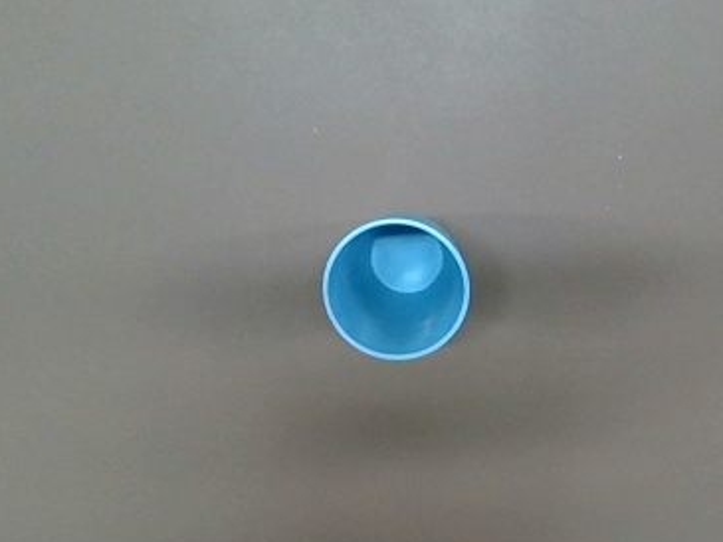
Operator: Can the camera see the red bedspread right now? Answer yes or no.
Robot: No.
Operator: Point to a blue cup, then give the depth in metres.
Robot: x=399, y=291, 0.52 m
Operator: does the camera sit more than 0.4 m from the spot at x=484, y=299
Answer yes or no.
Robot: Yes.
